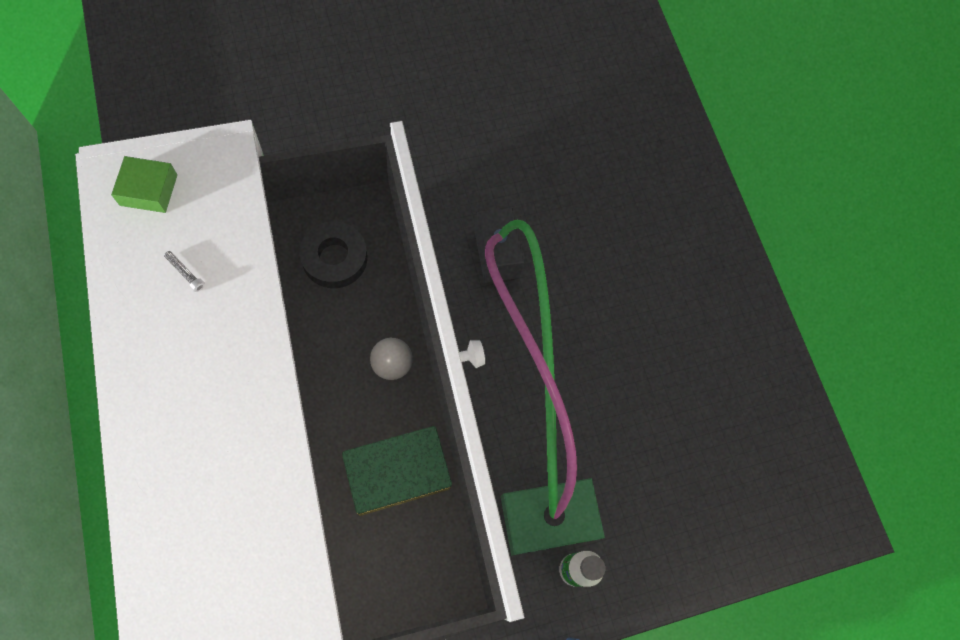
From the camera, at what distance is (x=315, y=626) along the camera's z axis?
602 mm

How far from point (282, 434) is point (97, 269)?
0.229m

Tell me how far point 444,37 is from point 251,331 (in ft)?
2.891

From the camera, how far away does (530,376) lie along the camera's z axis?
3.864ft

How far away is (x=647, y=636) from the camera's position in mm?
1667

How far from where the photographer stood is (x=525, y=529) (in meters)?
1.060

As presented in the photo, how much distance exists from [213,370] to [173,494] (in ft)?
0.353

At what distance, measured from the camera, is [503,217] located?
3.909 ft

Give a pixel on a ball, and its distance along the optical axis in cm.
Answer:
(391,358), 75.1 cm

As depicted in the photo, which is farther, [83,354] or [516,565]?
[83,354]

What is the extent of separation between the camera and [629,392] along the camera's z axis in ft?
3.876

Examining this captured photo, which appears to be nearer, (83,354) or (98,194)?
(98,194)

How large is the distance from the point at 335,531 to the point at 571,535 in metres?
0.434

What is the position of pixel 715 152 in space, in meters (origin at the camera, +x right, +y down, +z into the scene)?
(0.413, -0.294, 1.338)

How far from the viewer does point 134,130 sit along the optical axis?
49.84 inches

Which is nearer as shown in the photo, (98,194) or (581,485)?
(98,194)

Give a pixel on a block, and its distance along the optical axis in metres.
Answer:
(144, 184), 0.692 metres

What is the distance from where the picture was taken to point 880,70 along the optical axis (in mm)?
2229

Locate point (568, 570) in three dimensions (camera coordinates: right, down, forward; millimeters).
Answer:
(118, 335, 1021)
